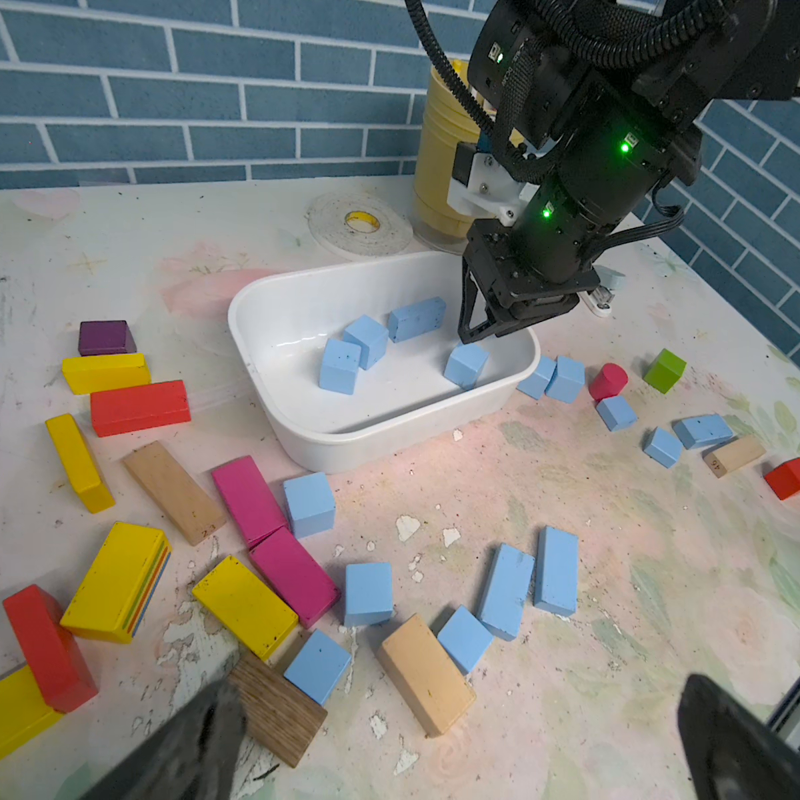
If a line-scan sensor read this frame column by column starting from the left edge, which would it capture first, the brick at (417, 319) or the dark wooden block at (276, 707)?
the dark wooden block
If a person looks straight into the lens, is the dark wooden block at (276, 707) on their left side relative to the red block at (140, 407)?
yes
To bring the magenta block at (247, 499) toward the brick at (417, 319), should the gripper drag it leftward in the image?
no
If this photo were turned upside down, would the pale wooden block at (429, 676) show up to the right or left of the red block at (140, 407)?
left
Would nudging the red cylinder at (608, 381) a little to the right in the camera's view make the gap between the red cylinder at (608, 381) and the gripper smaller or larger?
larger
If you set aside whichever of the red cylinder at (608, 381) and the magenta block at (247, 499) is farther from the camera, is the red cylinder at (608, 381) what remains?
no
